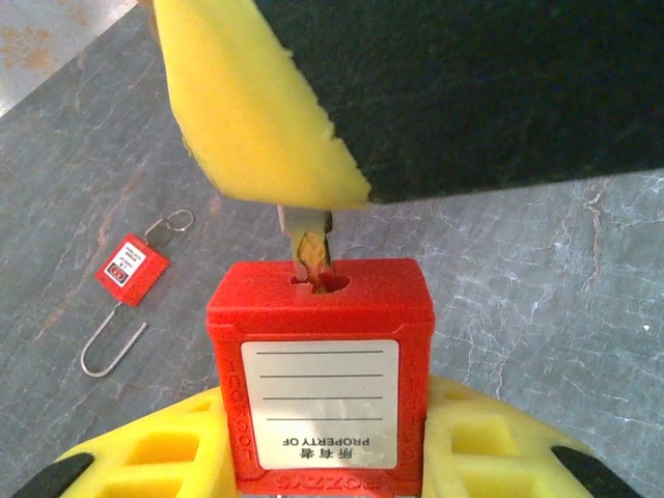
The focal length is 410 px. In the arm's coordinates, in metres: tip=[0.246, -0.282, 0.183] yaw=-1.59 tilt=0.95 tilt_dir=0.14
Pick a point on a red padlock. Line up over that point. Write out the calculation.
Red padlock: at (320, 363)
Spot straight below the gripper: (332, 401)
Offset right in the image ≈ 0.005 m (measured parallel to the ground, though from here the point appears left of the landing spot)
Offset up in the image ≈ 0.002 m
Image right, in the arm's axes = (cos(yaw), sin(yaw)) = (cos(-1.59), sin(-1.59)) = (-0.019, -1.000)
Image up, in the arm's axes = (-sin(yaw), cos(yaw)) = (1.000, -0.019)
Move = offset right × image right + offset up × image up = 0.005 × (-0.019, -1.000) + 0.002 × (1.000, -0.019) = (0.002, -0.005) m
Goal = tip + move = (0.246, -0.282) + (0.002, -0.005) = (0.248, -0.287) m
Length of the move = √(0.002² + (-0.005)²) = 0.005 m
Lined up to begin with (within 0.02 m)? 0.005 < 0.02, so yes
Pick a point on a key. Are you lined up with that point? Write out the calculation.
Key: at (308, 237)
Spot straight below the gripper: (332, 401)
Offset right in the image ≈ 0.005 m (measured parallel to the ground, though from here the point appears left of the landing spot)
Offset up in the image ≈ 0.022 m
Image right, in the arm's axes = (cos(yaw), sin(yaw)) = (cos(-1.59), sin(-1.59)) = (-0.019, -1.000)
Image up, in the arm's axes = (-sin(yaw), cos(yaw)) = (1.000, -0.019)
Move = offset right × image right + offset up × image up = 0.005 × (-0.019, -1.000) + 0.022 × (1.000, -0.019) = (0.022, -0.005) m
Goal = tip + move = (0.246, -0.282) + (0.022, -0.005) = (0.268, -0.287) m
Length of the move = √(0.022² + (-0.005)²) = 0.023 m
Lined up (within 0.02 m)? 0.023 ≥ 0.02, so no
